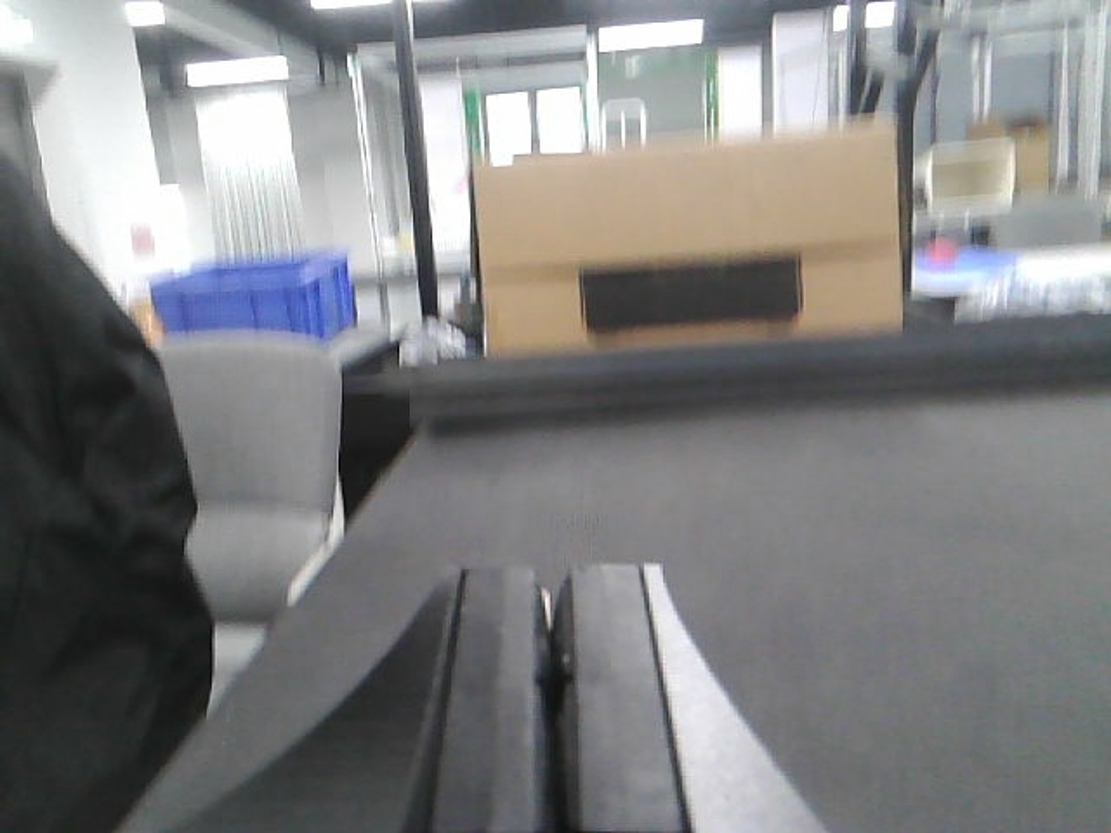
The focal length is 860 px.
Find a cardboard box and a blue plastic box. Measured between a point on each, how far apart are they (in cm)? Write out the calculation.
Cardboard box: pixel (703, 216), depth ≈ 93.4 cm
Blue plastic box: pixel (299, 294), depth ≈ 158.6 cm
Difference in the image plane ≈ 61.9 cm
Depth difference = 158.6 - 93.4 = 65.2 cm
Distance = √(difference in the image plane² + depth difference²) = √(61.9² + 65.2²) = 89.9 cm
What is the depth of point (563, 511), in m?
0.697
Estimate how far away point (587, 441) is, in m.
0.880
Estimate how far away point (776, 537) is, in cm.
61.0
